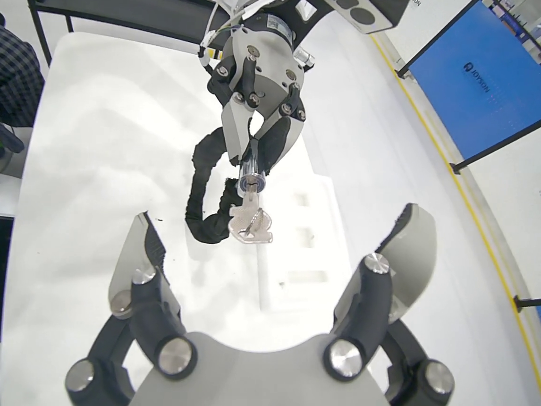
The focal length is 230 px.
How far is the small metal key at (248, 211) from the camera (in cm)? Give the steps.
Physical size ~ 3.7 cm
Endpoints: (247, 189), (250, 243)
Size in the image = sqrt((250 - 247)**2 + (243 - 189)**2) = 54 px
Distance from the camera = focal length * physical size / size in the image = 230 * 3.7 / 54 = 15.8 cm
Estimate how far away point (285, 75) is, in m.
0.206
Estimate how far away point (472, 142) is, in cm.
218.3
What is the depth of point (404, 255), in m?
0.079
